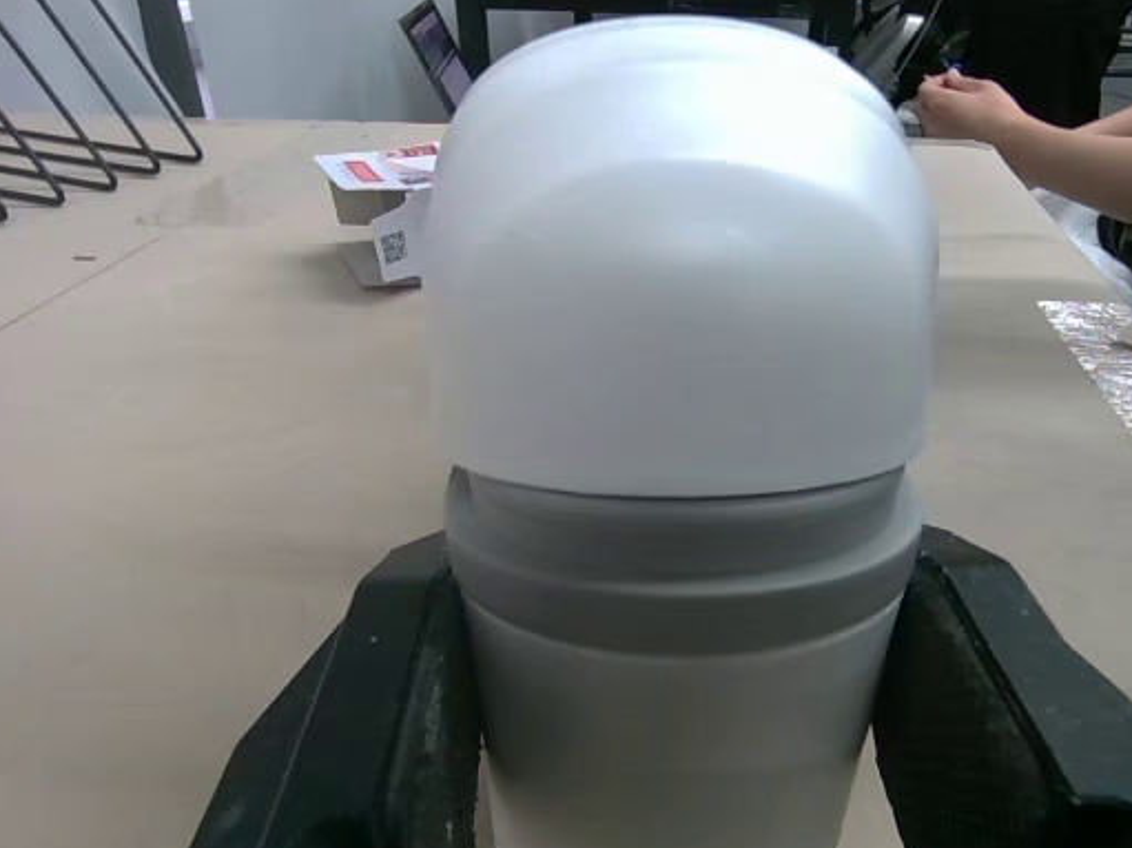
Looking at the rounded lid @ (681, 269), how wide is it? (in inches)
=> roughly 1.6 in
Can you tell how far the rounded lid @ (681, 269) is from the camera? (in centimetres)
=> roughly 6.1 cm
